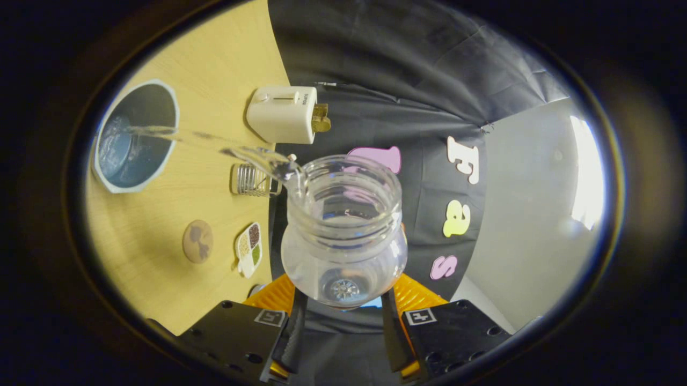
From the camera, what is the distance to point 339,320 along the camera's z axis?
2.562 ft

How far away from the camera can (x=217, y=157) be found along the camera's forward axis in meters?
0.262

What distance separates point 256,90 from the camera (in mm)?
312

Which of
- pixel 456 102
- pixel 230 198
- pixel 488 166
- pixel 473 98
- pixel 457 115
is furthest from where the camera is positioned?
pixel 488 166

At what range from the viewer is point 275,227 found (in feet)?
2.499

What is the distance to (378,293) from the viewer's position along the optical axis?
8.9cm

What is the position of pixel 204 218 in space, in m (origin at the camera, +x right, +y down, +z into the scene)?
(-0.255, 0.038, 0.235)

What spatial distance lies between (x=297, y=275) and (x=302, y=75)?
95.7 centimetres

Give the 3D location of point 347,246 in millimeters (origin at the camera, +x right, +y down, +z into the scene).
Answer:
(0, 24, 76)

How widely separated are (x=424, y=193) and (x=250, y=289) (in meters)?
0.923

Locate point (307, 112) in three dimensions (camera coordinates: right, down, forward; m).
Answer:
(-0.092, -0.229, 0.349)

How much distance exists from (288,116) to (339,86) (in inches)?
26.13

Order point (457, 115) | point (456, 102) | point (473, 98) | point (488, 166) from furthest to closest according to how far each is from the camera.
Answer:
point (488, 166) > point (457, 115) > point (456, 102) > point (473, 98)

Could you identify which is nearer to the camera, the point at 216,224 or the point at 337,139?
the point at 216,224

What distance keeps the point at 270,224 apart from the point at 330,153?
48.3cm

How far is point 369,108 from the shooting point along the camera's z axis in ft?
2.775

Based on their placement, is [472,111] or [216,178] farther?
[472,111]

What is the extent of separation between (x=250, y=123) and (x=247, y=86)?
0.113 metres

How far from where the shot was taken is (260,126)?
0.361m

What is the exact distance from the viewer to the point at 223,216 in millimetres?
304

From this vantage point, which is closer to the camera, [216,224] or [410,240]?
[216,224]

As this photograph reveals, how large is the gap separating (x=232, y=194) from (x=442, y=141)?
1102 mm

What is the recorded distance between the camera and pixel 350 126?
33.22 inches
